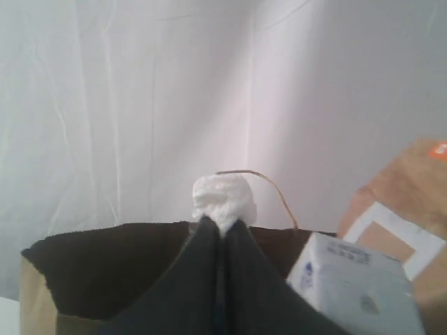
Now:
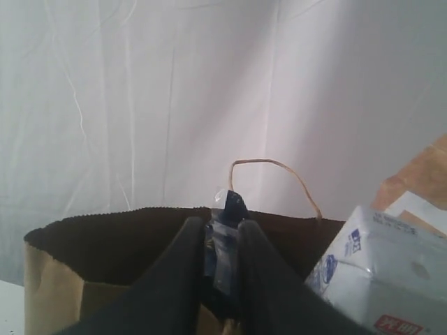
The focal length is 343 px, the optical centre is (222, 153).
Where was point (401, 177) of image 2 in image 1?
[371, 187]
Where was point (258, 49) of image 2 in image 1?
[237, 59]
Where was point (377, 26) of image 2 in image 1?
[351, 35]
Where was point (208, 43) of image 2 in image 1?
[188, 54]
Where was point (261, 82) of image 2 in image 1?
[241, 91]
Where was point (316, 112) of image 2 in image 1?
[295, 119]
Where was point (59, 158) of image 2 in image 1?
[43, 169]
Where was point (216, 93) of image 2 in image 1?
[198, 102]
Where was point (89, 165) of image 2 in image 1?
[74, 176]
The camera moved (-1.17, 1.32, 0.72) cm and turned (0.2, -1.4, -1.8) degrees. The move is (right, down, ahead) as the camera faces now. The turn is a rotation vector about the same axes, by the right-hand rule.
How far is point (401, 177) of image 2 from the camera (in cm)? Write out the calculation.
Same point in image 1: (371, 187)
Lens distortion: small
Without the rotation = (371, 187) rotated by (-0.2, 1.4, 1.8) degrees = (380, 193)
Shift in x = 380 − 401 = -21 px
Pixels from centre = 380 − 222 = 158 px
Depth = (focal length × move right − pixels from centre × move ahead) / shift = (343 × (-1.17) − 158 × 0.72) / (-21) = (-401.31 − 113.76) / (-21) = -515.07 / (-21) = 24.5 cm
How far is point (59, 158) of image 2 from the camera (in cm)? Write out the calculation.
Same point in image 1: (43, 169)
Lens distortion: small
Without the rotation = (43, 169) rotated by (-0.2, 1.4, 1.8) degrees = (53, 165)
Shift in y = 165 − 158 = 7 px, too small to triangulate
Estimated depth ≈ 58.0 cm
